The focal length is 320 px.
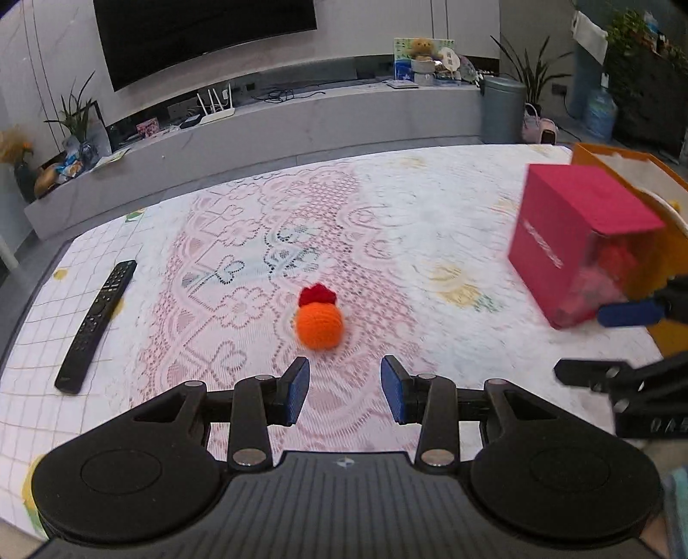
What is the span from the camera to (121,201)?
4.986 feet

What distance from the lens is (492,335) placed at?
0.27 meters

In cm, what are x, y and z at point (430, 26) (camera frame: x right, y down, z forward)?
(49.2, -148.8, 132.9)

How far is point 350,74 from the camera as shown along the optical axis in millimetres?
1568

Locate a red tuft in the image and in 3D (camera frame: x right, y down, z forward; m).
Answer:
(317, 294), at (-0.023, 0.006, 0.267)

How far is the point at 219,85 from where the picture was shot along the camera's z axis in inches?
55.76

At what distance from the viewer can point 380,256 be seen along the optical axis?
0.35 metres

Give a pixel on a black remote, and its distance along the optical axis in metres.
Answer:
(96,314), 0.324 metres

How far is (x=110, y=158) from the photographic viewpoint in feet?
4.48

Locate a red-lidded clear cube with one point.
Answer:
(581, 237)

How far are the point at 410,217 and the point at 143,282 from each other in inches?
14.32

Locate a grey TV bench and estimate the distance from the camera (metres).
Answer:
[280,129], 1.478 metres

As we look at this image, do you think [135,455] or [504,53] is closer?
[135,455]

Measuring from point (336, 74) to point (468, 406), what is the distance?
6.339ft

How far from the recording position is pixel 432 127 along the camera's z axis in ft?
5.17

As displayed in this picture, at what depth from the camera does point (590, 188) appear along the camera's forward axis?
22.3 centimetres

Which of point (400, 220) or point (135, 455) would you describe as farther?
point (400, 220)

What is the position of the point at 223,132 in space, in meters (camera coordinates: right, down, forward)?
(-0.616, -0.788, 1.421)

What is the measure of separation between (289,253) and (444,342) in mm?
207

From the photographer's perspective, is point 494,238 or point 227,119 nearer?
point 494,238

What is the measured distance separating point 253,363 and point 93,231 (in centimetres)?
54.4
